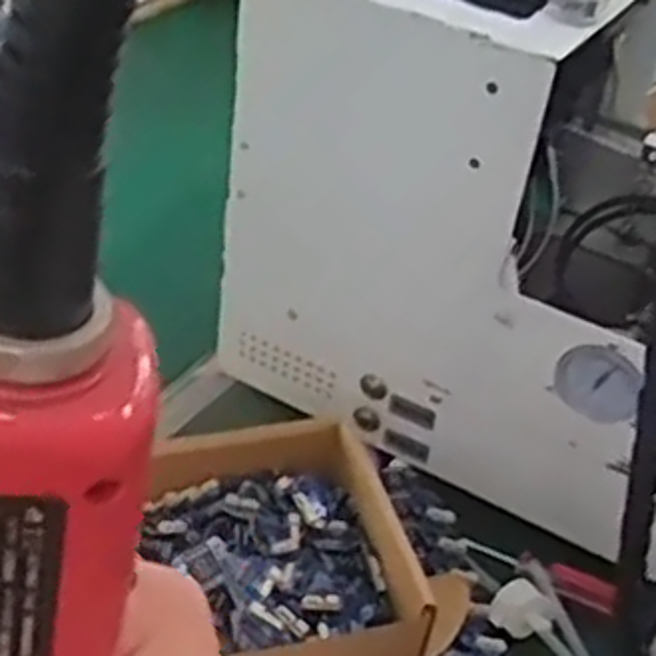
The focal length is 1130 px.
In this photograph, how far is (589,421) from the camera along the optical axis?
60.3 centimetres

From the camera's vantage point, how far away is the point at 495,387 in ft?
2.04

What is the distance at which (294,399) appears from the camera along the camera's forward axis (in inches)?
27.76

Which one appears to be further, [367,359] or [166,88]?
[166,88]

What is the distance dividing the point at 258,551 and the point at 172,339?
1013 mm

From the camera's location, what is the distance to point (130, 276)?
1.53m

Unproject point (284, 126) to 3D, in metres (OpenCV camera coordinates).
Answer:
(-0.023, -0.106, 0.603)

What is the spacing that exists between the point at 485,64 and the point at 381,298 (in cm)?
15.0

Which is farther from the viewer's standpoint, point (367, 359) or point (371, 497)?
point (367, 359)

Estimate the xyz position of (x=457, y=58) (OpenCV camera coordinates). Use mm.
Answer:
(60, -126, 539)

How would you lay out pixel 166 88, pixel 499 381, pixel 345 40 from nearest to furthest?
pixel 345 40 → pixel 499 381 → pixel 166 88

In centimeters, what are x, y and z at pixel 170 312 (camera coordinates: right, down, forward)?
(-21.9, -2.1, 156.3)

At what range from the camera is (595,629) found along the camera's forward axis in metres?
0.60

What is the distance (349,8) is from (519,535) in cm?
30.8

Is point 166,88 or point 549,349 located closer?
point 549,349

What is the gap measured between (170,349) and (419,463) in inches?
36.04

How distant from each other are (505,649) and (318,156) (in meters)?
0.28

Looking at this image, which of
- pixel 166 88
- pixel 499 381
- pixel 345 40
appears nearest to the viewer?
pixel 345 40

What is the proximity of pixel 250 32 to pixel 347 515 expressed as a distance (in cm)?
25.9

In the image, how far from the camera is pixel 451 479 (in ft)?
2.20

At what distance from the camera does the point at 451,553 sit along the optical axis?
24.85 inches

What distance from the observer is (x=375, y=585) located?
575 millimetres

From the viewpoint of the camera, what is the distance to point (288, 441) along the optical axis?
2.033 feet
